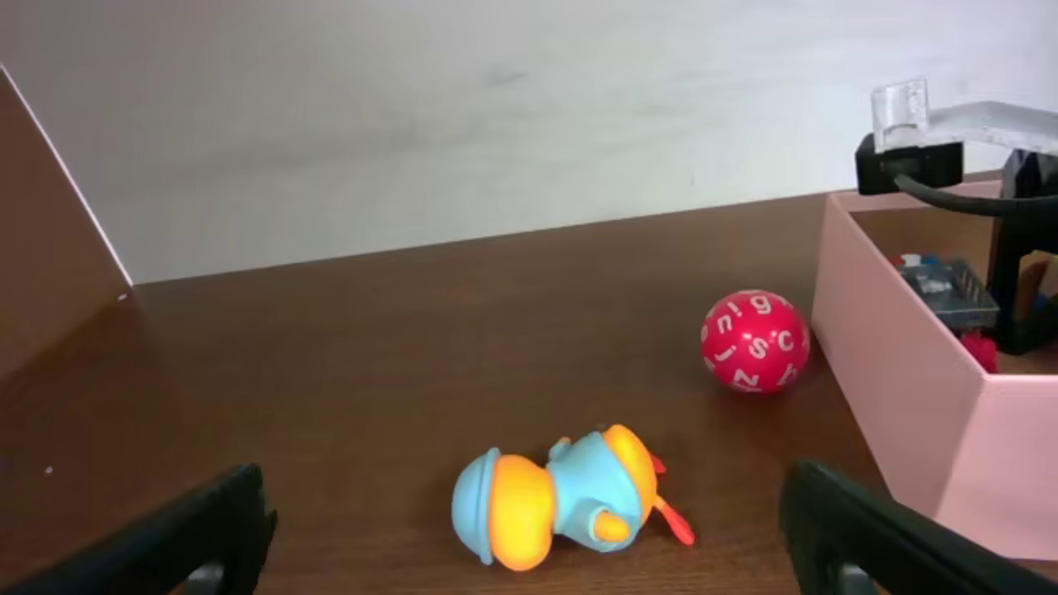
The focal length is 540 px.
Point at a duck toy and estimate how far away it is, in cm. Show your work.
Location: (586, 498)
Endpoints: (451, 516), (657, 484)
Size in pixels = √((657 - 451)² + (516 - 484)²) = 208 px
True size ≈ 10.2 cm
Distance = focal length · true size / size in pixels = 540 · 10.2 / 208 = 26.5 cm
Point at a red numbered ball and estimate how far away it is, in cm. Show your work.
Location: (754, 329)
Endpoints: (701, 342), (809, 342)
Size in pixels = 809 - 701 = 108 px
True size ≈ 6.2 cm
Distance = focal length · true size / size in pixels = 540 · 6.2 / 108 = 31.0 cm
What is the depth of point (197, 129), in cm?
60.0
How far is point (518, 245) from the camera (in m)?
0.604
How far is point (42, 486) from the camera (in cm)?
37.5
